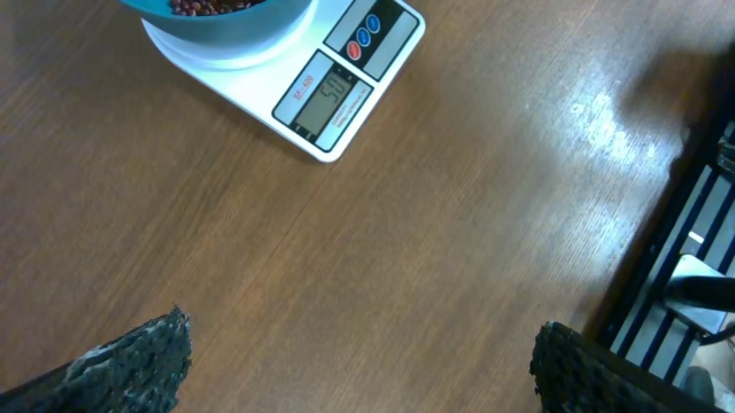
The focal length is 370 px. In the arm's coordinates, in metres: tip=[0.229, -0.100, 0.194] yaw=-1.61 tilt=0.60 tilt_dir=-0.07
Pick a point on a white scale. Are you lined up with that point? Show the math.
White scale: pixel (310, 82)
Spot straight below the gripper: (360, 286)
Offset right in the image ≈ -0.043 m
Offset up in the image ≈ 0.162 m
Image right, in the arm's axes = (cos(yaw), sin(yaw)) = (cos(-1.61), sin(-1.61)) = (-0.039, -0.999)
Image up, in the arm's axes = (-sin(yaw), cos(yaw)) = (0.999, -0.039)
Move = offset right · image right + offset up · image up = -0.043 · (-0.039, -0.999) + 0.162 · (0.999, -0.039) = (0.164, 0.037) m
Target = tip + move = (0.229, -0.100) + (0.164, 0.037) = (0.393, -0.063) m
Length of the move = √(0.164² + 0.037²) = 0.168 m
Lined up (within 0.02 m)? 0.168 ≥ 0.02, so no
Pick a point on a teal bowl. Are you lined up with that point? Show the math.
Teal bowl: pixel (250, 26)
Spot straight below the gripper: (360, 286)
Offset right in the image ≈ -0.075 m
Offset up in the image ≈ 0.171 m
Image right, in the arm's axes = (cos(yaw), sin(yaw)) = (cos(-1.61), sin(-1.61)) = (-0.039, -0.999)
Image up, in the arm's axes = (-sin(yaw), cos(yaw)) = (0.999, -0.039)
Move = offset right · image right + offset up · image up = -0.075 · (-0.039, -0.999) + 0.171 · (0.999, -0.039) = (0.174, 0.068) m
Target = tip + move = (0.229, -0.100) + (0.174, 0.068) = (0.403, -0.032) m
Length of the move = √(0.174² + 0.068²) = 0.187 m
Lined up (within 0.02 m)? 0.187 ≥ 0.02, so no
